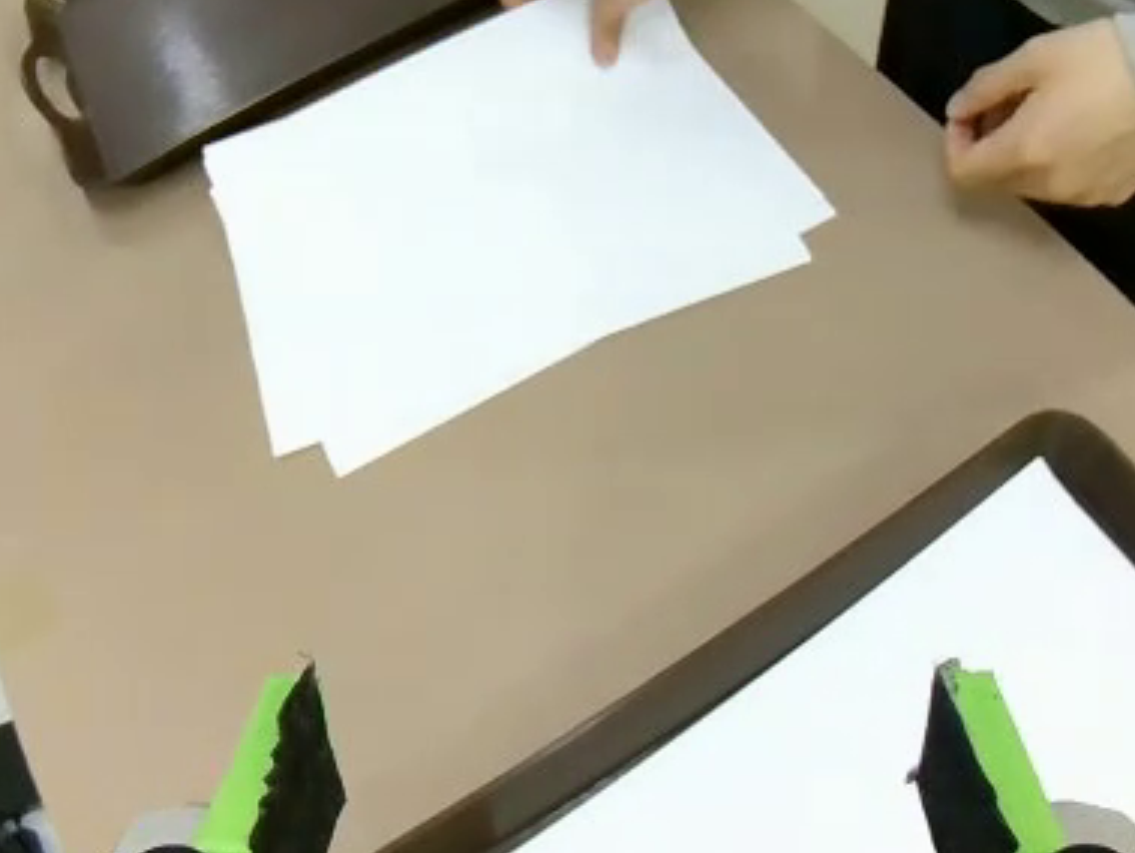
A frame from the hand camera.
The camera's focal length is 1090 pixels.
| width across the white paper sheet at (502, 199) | 309mm |
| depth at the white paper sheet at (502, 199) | 601mm |
